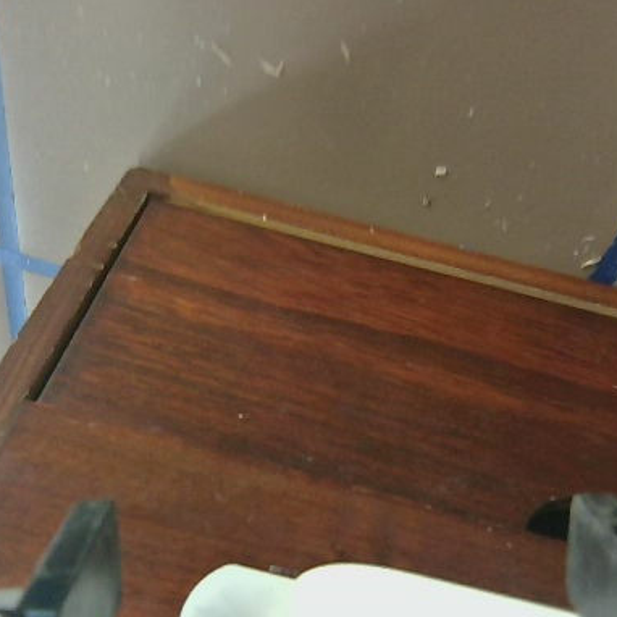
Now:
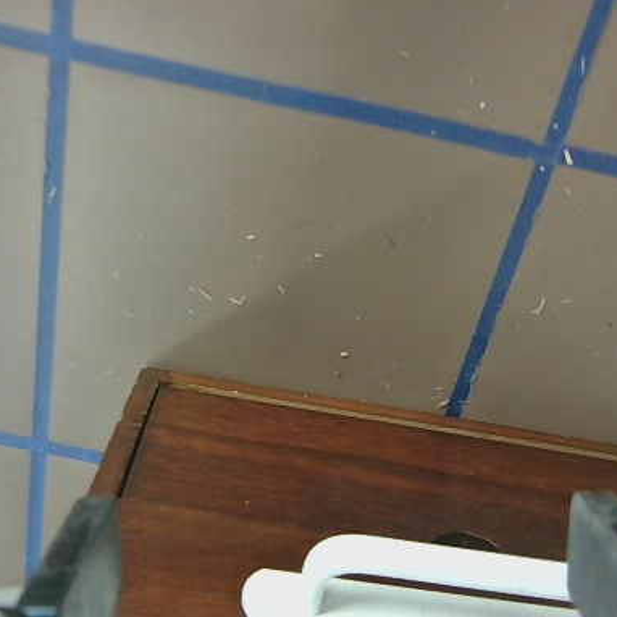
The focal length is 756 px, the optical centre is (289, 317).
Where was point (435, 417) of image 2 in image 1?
[573, 283]
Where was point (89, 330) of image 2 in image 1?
[50, 102]
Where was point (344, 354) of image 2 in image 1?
[441, 171]
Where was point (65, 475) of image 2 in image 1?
hidden
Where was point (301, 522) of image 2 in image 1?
[319, 462]
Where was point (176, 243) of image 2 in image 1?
out of view
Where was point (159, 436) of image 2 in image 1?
[126, 287]
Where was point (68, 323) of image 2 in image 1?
[19, 90]
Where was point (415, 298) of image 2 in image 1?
[577, 87]
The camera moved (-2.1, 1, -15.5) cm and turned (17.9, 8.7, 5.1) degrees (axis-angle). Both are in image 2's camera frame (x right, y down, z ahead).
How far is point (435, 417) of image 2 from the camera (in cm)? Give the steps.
In image 1: (573, 283)
Lens distortion: small
Corrected for the turn = (573, 283) rotated by (-17.9, -8.7, -5.1) degrees = (460, 500)
Disparity in y = 500 - 417 = 83 px
Pixels from centre = 500 - 317 = 183 px
Depth = (focal length * move down - pixels from centre * move ahead) / disparity = (756 * 1 - 183 * (-15.5)) / 83 = (756 - (-2836.5)) / 83 = 3592.5 / 83 = 43.3 cm
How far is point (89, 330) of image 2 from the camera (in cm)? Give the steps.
In image 1: (50, 102)
Lens distortion: small
Corrected for the turn = (50, 102) rotated by (-17.9, -8.7, -5.1) degrees = (-82, 366)
Disparity in x = -82 - 89 = -171 px
Pixels from centre = -82 - 289 = -371 px
Depth = (focal length * move right - pixels from centre * move ahead) / disparity = (756 * (-2.1) - (-371) * (-15.5)) / (-171) = (-1587.6 - 5750.5) / (-171) = -7338.1 / (-171) = 42.9 cm
